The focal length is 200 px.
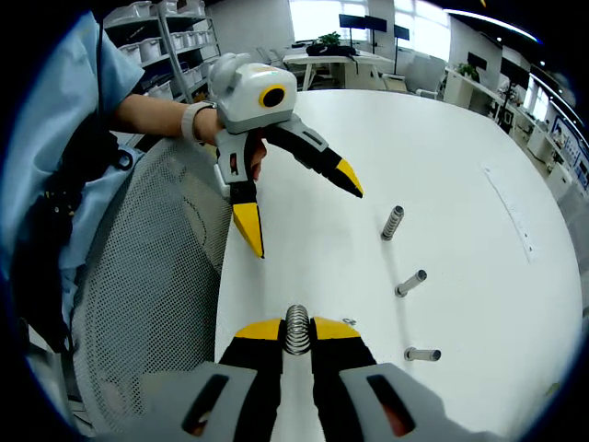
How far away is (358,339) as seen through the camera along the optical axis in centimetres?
7.7

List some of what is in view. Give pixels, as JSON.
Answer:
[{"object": "mesh chair", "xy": [147, 304]}]

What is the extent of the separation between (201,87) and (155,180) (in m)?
2.436

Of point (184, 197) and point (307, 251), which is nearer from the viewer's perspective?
point (307, 251)

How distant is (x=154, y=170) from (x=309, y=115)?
417mm

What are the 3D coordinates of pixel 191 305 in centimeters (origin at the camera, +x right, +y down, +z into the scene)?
(-15.6, 11.3, 23.7)

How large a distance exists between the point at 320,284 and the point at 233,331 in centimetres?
12.3

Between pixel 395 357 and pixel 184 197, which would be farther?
pixel 184 197

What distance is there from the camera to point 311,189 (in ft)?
1.027

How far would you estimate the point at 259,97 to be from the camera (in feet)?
0.466

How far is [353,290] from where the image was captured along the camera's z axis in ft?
0.715

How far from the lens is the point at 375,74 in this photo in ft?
4.950

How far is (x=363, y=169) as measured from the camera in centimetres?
32.8

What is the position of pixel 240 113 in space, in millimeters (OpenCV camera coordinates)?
(-53, -105, 151)

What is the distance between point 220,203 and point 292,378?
0.300 metres

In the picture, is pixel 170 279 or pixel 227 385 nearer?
pixel 227 385

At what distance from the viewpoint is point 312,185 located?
318mm

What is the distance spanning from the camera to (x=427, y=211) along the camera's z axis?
0.265 meters
